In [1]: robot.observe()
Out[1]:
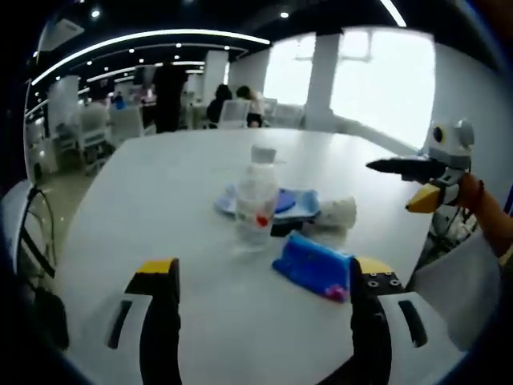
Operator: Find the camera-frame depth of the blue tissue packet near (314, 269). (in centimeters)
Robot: I'd estimate 23 centimeters.
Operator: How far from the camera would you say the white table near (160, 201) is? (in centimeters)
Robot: The depth is 35 centimeters.
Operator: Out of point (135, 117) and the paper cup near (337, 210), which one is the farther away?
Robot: I'd go with point (135, 117).
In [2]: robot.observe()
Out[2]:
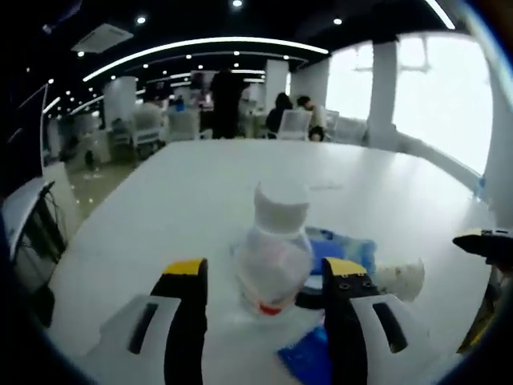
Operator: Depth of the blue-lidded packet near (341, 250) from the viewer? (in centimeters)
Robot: Somewhere near 23 centimeters.
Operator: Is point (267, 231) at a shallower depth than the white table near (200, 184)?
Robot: Yes.
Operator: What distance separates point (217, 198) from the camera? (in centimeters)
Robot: Point (217, 198) sits about 39 centimeters away.
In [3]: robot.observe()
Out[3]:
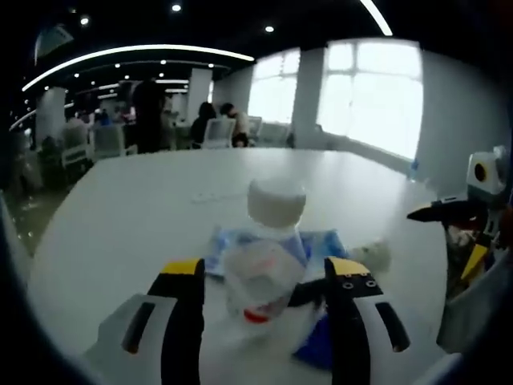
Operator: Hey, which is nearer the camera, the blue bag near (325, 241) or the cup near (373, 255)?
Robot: The cup is nearer the lens.
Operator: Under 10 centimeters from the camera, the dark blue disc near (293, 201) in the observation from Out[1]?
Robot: No.
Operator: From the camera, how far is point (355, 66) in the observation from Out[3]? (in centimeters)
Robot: About 180 centimeters from the camera.
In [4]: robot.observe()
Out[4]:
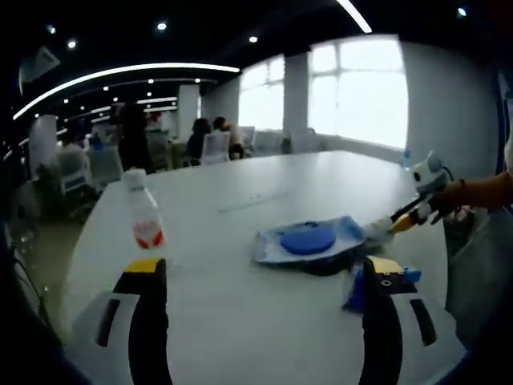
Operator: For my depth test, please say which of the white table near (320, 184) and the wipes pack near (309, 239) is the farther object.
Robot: The white table, it's more distant.
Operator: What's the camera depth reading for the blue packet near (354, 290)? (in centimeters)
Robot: It's 18 centimeters away.
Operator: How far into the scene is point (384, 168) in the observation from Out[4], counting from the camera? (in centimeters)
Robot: Roughly 110 centimeters.
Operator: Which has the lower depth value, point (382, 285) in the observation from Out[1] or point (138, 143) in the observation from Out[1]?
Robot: The closer one is point (382, 285) in the observation from Out[1].
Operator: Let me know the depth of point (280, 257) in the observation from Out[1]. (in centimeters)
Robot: About 25 centimeters from the camera.
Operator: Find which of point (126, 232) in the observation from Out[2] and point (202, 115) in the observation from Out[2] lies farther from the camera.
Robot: Looks like point (202, 115) in the observation from Out[2].
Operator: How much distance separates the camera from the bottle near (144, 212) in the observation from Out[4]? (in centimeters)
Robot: Roughly 19 centimeters.
